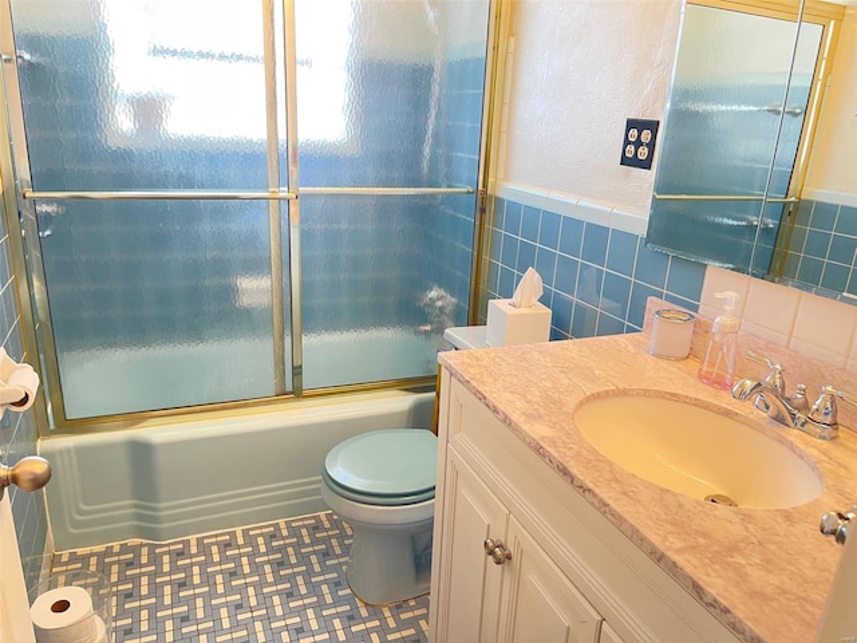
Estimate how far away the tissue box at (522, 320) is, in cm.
184.9
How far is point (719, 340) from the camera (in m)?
1.274
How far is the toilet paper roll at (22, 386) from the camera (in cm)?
88.0
